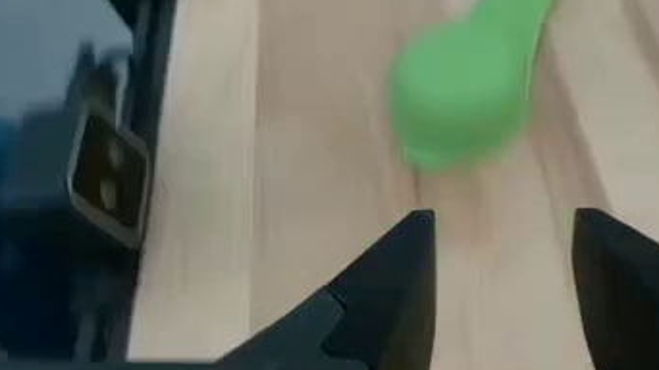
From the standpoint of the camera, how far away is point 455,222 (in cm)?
23.6

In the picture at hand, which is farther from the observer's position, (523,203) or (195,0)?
(195,0)

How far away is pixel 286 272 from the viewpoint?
24.3 centimetres

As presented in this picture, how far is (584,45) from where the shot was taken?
0.26 metres

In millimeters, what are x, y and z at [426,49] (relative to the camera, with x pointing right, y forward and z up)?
(39, 244, 54)

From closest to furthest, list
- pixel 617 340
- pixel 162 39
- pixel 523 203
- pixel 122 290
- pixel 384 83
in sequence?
pixel 617 340
pixel 523 203
pixel 122 290
pixel 384 83
pixel 162 39

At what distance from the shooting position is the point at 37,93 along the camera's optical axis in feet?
5.02

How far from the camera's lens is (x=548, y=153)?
0.791 ft

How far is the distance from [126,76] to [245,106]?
0.07 meters

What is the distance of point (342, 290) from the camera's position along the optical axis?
0.08 meters

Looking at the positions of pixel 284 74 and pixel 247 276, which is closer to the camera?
pixel 247 276

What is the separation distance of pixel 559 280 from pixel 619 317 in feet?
0.47

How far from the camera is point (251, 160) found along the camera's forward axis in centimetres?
27.3

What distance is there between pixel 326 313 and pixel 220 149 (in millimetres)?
216

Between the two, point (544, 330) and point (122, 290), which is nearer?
point (544, 330)

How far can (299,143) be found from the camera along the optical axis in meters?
0.27

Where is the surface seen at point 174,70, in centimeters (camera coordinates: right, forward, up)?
(-7.2, 31.0, 5.5)

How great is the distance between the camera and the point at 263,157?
10.73 inches

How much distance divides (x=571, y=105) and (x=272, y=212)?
131 millimetres

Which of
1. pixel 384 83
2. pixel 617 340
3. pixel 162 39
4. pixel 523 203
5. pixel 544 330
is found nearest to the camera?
pixel 617 340

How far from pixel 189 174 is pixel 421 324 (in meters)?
0.21

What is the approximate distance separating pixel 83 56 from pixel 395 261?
0.758ft

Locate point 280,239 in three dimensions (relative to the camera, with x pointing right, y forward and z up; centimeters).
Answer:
(-1.8, 25.0, -2.1)
